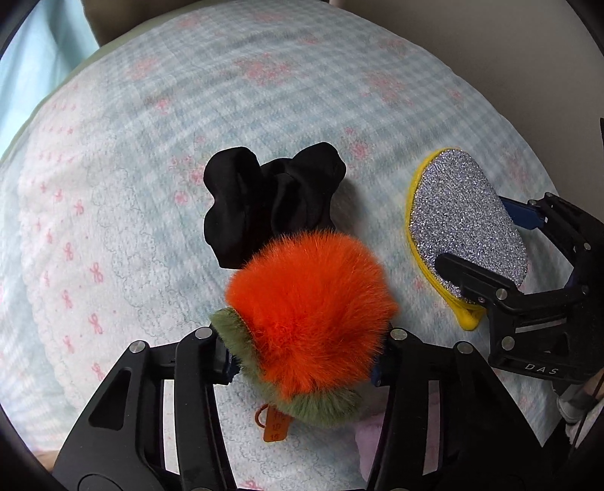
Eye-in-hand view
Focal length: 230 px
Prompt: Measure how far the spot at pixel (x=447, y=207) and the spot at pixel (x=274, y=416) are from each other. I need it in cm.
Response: ~15.9 cm.

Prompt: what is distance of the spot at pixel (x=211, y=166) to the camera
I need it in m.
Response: ~0.089 m.

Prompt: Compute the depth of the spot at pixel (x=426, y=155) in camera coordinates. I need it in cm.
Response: ~15.0 cm.

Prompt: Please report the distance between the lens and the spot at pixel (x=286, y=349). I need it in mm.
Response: ~68 mm.

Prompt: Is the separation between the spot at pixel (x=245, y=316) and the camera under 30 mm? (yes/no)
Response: No.

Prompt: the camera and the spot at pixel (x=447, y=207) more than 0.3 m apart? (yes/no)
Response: No.

